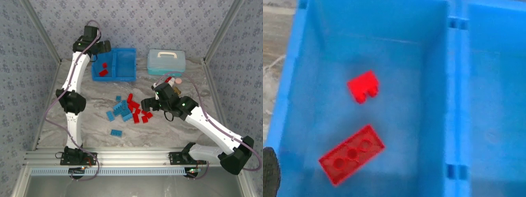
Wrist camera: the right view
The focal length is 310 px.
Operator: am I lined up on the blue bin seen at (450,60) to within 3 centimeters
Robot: No.
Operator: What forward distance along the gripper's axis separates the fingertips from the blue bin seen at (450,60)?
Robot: 18.8 centimeters.
